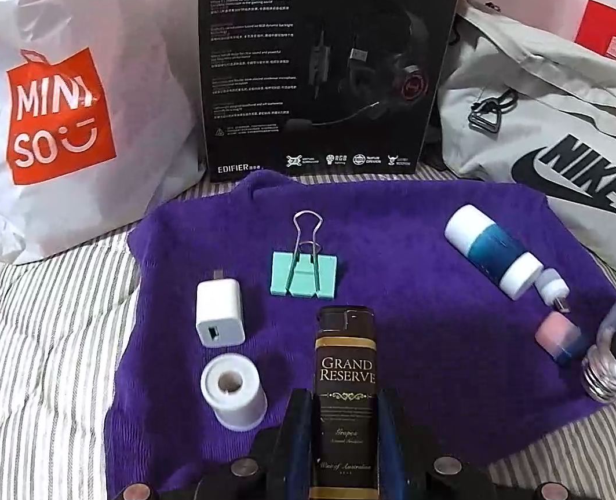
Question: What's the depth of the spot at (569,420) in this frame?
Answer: 16.3 centimeters

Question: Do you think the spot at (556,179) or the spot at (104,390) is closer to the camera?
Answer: the spot at (104,390)

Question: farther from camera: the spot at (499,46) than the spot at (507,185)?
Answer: no

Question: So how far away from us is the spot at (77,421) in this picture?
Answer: 16.5 centimeters

